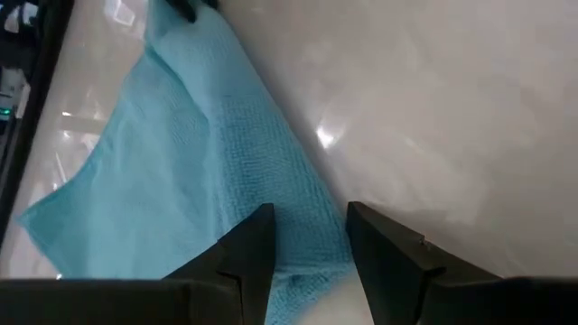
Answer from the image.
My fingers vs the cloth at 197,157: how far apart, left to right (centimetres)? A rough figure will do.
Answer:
Left: 6 centimetres.
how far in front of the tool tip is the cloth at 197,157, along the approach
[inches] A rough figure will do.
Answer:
Approx. 2 inches.
